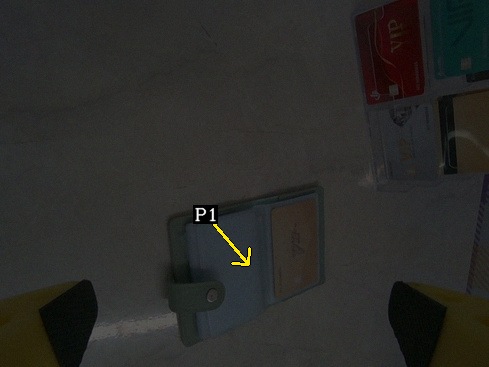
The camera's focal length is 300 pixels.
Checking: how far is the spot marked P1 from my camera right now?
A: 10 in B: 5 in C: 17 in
A
